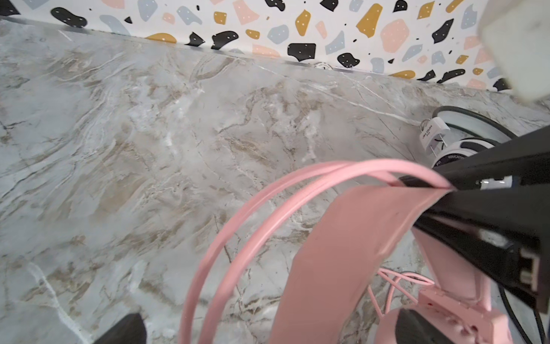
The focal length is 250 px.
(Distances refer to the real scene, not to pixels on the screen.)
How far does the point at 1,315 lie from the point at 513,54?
366 millimetres

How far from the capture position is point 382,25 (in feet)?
1.578

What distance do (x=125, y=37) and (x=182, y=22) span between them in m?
0.096

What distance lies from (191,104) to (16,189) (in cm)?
22.0

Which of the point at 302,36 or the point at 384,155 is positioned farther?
the point at 302,36

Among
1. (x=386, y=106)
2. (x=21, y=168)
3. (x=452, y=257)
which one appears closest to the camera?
(x=452, y=257)

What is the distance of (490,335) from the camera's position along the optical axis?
5.28 inches

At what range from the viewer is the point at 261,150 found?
36.4cm

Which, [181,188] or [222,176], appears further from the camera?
[222,176]

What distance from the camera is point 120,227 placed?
27.2 cm

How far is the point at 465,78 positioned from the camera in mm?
589

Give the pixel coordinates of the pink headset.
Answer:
[338, 244]

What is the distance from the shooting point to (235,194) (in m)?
0.320

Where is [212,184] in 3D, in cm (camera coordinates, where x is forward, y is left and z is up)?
(32.1, 8.0, -1.5)

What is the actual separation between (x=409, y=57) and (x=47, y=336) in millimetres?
677

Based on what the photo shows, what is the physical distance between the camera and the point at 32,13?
16.26 inches

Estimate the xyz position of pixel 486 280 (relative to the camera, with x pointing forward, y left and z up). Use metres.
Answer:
(0.140, -0.119, -0.057)

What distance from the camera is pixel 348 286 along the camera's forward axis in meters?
0.111
